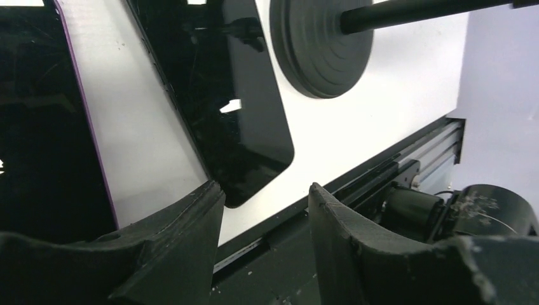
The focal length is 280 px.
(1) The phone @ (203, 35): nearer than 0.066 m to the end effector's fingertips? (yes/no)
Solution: No
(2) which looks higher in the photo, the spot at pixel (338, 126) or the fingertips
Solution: The spot at pixel (338, 126)
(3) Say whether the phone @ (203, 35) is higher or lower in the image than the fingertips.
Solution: Higher
